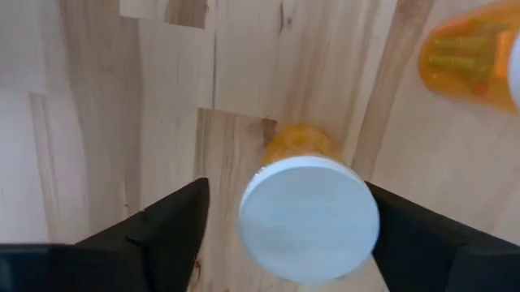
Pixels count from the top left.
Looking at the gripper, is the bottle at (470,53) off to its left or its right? The answer is right.
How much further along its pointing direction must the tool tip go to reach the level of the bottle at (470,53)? Close to 0.010m.
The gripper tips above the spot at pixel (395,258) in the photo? Yes.
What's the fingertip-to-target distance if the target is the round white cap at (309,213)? That's about 0.030m.
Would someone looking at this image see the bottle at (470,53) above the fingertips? Yes.
